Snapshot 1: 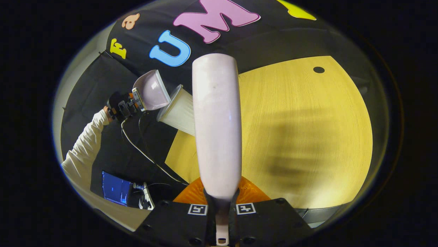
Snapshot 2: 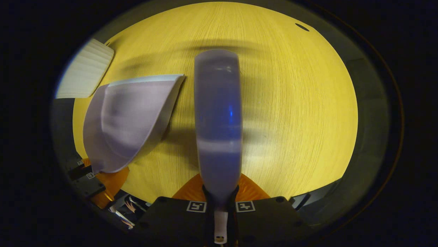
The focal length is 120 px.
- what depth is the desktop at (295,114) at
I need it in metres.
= 0.146
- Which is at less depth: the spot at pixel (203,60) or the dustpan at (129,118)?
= spot at pixel (203,60)
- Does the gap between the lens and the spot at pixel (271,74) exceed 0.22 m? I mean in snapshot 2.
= nope
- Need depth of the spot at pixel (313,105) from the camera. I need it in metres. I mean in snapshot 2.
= 0.141
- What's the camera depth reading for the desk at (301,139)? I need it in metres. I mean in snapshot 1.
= 0.259
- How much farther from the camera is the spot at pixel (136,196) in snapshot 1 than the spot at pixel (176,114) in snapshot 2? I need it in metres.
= 0.758
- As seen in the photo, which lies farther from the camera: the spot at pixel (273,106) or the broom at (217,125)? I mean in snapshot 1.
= spot at pixel (273,106)
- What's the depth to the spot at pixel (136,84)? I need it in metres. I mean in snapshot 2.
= 0.145
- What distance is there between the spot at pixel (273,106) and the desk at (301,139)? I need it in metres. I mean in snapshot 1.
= 0.179
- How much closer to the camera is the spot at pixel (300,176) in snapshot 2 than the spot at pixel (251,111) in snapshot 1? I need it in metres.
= 0.302
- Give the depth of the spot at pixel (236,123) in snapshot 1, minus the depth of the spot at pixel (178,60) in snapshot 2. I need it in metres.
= -0.061
